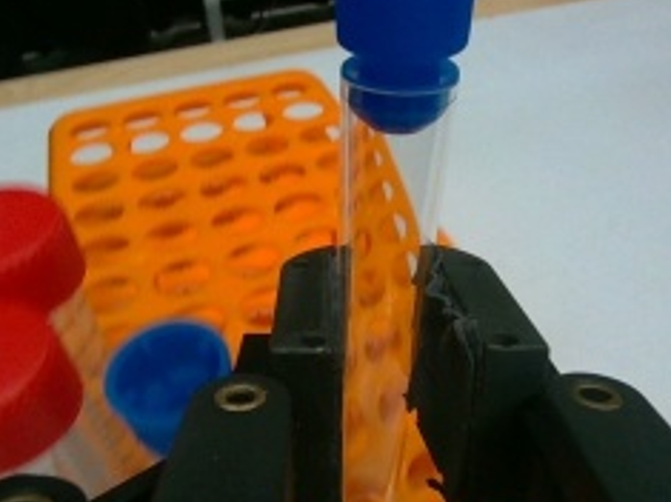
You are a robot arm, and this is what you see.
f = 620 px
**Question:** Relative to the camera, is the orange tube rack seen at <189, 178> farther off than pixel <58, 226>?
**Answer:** yes

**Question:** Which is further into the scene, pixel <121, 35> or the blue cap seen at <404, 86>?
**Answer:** pixel <121, 35>

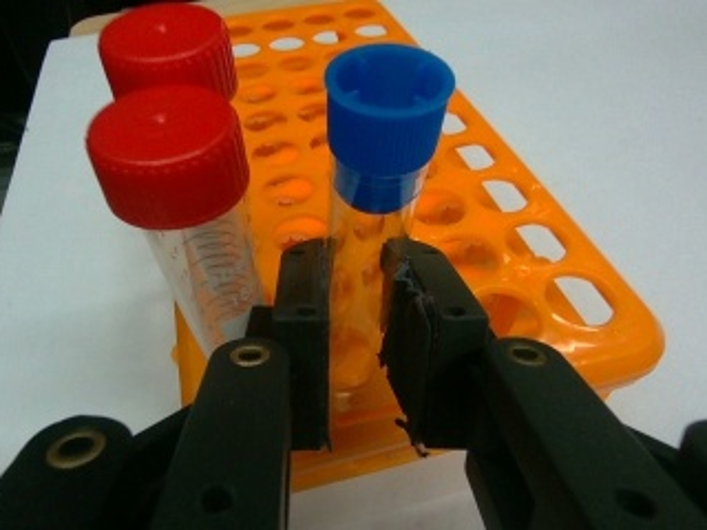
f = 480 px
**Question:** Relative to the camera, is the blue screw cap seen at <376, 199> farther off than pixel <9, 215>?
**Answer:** no

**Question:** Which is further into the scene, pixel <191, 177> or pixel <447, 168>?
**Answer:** pixel <447, 168>

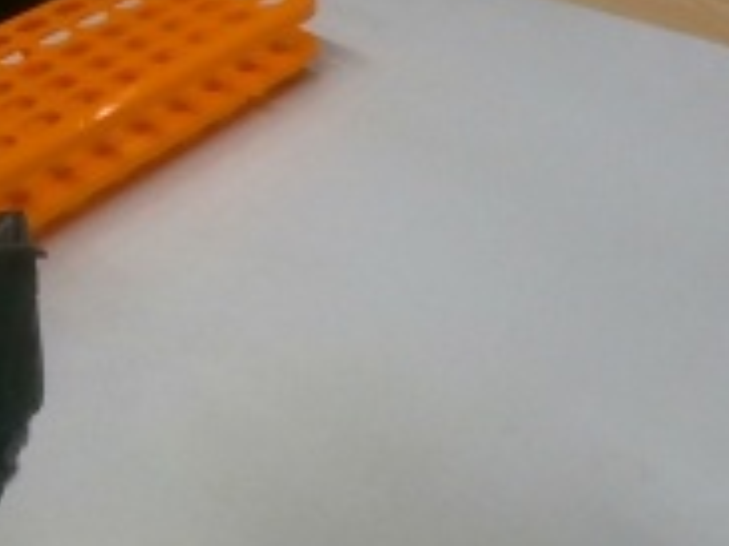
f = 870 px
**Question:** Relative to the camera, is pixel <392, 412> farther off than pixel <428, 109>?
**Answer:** no

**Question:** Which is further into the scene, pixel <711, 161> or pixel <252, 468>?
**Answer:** pixel <711, 161>

